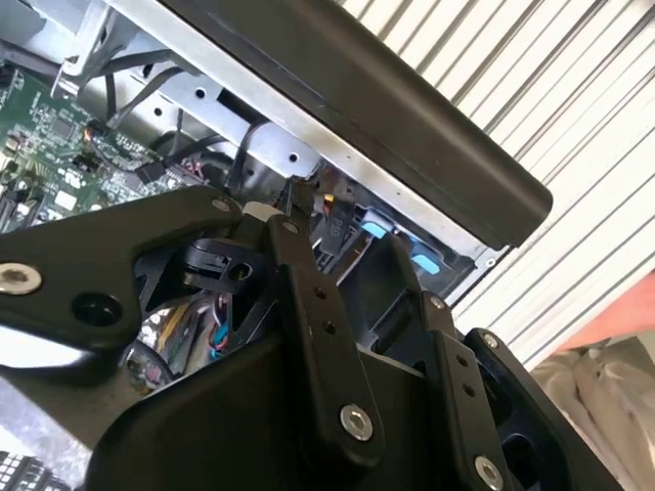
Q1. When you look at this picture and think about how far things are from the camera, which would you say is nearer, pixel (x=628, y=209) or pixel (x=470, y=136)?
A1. Pixel (x=470, y=136).

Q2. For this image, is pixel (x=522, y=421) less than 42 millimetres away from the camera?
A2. No.

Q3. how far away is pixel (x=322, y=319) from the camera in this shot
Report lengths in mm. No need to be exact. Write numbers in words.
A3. Eighty-two millimetres.

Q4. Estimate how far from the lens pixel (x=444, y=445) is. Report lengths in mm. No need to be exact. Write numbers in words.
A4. Seventy-two millimetres.

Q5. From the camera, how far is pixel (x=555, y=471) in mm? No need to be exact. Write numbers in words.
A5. Eighty-three millimetres.

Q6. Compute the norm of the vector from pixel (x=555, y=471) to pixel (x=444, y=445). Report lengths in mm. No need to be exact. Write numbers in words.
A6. Thirty millimetres.

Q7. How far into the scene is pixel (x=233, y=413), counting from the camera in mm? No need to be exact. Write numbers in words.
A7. Sixty-four millimetres.

